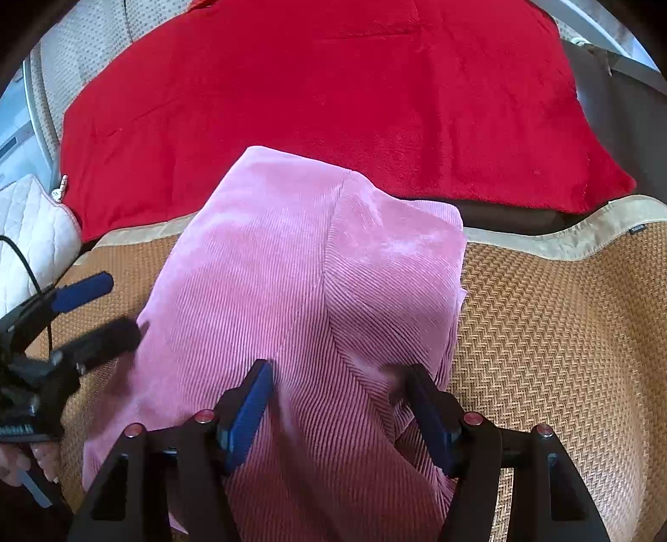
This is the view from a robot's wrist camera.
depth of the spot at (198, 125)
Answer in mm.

278 mm, roughly.

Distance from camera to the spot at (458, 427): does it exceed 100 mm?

No.

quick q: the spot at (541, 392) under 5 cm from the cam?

No.

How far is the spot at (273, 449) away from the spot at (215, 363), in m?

0.045 m

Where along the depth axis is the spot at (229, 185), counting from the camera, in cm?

The spot at (229, 185) sits about 15.7 cm away.

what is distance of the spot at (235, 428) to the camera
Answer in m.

Roughly 0.061 m.

